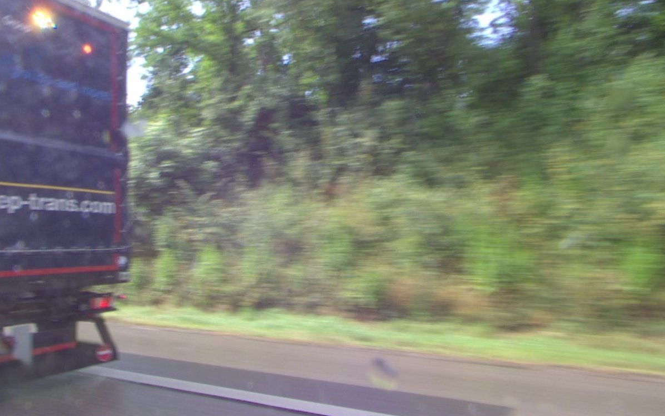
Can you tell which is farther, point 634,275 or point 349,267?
point 349,267

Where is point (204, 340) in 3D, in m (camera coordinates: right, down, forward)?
(-2.06, 2.05, 8.55)

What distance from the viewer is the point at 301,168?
16.8 meters

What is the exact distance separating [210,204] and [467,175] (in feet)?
27.2

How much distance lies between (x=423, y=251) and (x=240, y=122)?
862cm

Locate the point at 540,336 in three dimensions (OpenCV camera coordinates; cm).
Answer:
(320, 193, 886)

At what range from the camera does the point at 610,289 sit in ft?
32.0

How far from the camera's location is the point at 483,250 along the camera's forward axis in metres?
11.2

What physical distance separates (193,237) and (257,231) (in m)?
2.06

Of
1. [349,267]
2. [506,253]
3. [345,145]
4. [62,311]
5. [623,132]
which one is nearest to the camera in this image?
[62,311]

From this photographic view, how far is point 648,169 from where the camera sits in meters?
11.7

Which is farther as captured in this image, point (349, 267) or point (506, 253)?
point (349, 267)

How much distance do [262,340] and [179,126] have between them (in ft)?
43.7

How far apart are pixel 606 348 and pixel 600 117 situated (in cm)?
605

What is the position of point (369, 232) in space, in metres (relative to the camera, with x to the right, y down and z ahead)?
(0.82, 0.53, 12.54)

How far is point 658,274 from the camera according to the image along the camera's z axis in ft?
31.3

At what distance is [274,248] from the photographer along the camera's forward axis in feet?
44.4

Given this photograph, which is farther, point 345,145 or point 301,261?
point 345,145

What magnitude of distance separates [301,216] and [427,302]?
4.84 metres

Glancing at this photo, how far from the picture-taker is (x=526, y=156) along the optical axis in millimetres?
13892

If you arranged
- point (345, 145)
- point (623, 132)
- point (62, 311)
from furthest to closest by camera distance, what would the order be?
point (345, 145)
point (623, 132)
point (62, 311)

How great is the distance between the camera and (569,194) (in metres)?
10.9

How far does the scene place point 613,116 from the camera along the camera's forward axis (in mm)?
13385
